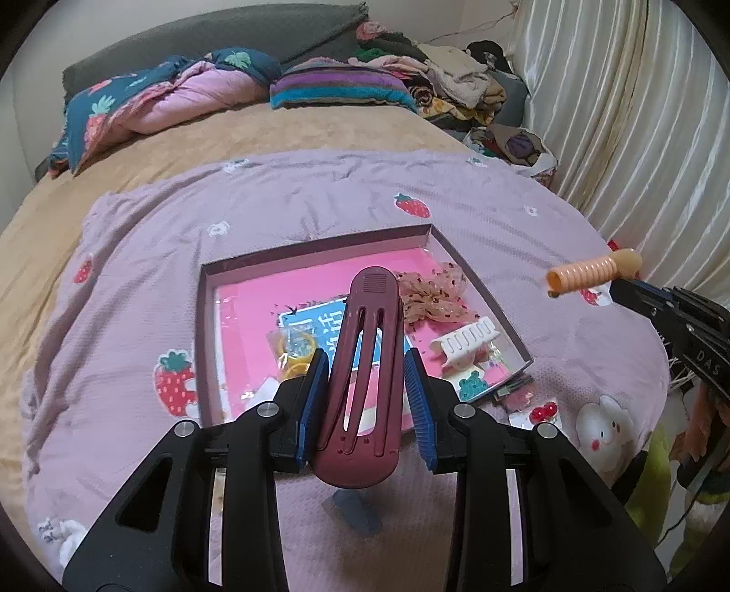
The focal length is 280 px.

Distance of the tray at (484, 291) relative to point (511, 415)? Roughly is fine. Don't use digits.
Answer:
fourteen centimetres
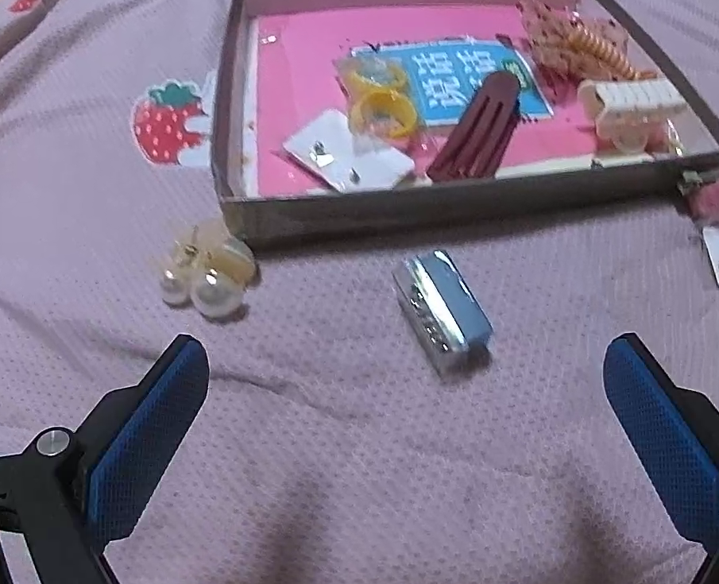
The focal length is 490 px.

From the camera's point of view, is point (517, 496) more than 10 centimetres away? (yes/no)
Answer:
yes
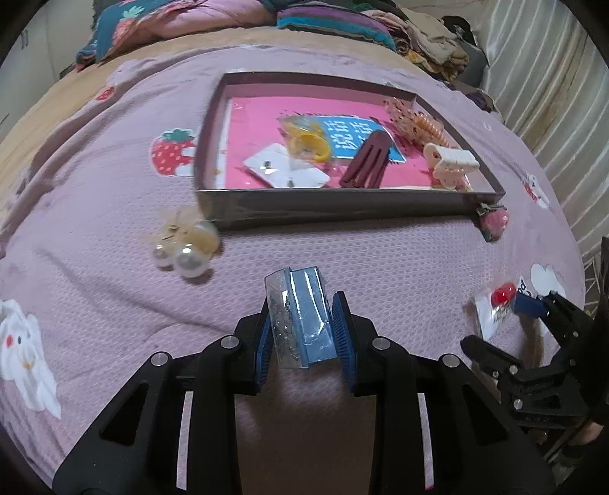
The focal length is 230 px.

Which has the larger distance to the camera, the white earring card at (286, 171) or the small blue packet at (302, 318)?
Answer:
the white earring card
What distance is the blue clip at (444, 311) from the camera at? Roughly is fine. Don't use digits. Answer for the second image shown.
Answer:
nineteen centimetres
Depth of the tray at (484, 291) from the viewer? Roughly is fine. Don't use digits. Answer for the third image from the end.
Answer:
thirty centimetres
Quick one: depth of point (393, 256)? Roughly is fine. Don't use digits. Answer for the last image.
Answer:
sixteen centimetres
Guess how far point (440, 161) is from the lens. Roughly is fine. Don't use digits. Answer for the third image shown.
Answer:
nineteen centimetres
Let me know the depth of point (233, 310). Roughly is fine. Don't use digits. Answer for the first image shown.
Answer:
twenty-nine centimetres
